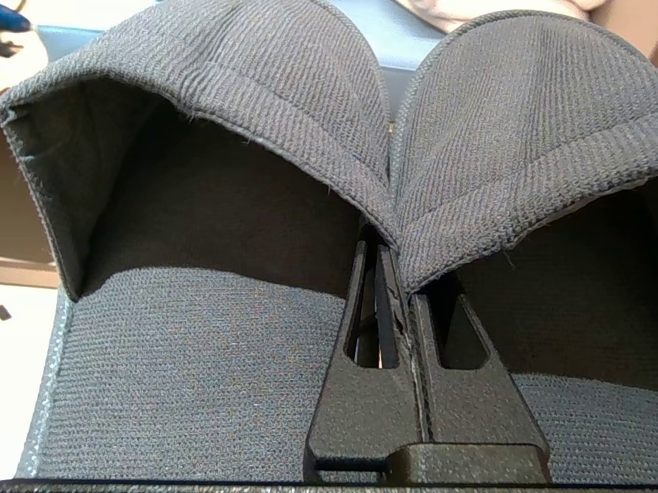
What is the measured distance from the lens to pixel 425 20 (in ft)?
2.08

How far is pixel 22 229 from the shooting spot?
887 mm

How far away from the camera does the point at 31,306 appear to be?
85.3 centimetres

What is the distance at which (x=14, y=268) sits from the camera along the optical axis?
0.85m

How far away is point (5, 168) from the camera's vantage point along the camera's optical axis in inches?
39.17

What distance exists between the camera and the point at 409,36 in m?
0.60

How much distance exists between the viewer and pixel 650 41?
51.9cm

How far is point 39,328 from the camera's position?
2.695 feet

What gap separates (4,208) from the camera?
0.92 meters

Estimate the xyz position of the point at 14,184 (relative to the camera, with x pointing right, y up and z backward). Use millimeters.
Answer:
(-648, 128, -964)
